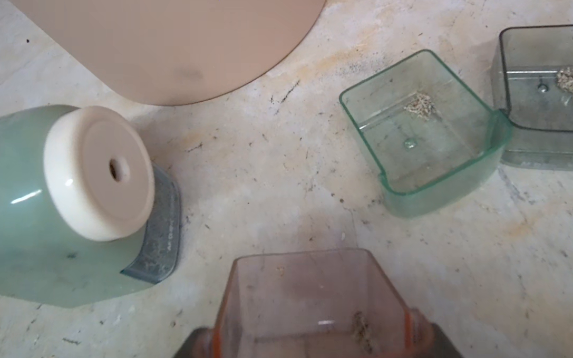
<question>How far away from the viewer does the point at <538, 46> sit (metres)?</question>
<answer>0.162 metres</answer>
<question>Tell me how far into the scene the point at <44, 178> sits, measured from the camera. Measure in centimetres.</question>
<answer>12.4 centimetres</answer>
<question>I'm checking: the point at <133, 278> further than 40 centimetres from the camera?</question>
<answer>No</answer>
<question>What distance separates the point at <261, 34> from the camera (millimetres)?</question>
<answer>203 millimetres</answer>
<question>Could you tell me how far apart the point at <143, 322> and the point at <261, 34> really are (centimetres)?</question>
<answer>15.4 centimetres</answer>
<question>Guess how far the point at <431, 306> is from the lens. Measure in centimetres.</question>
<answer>14.7 centimetres</answer>
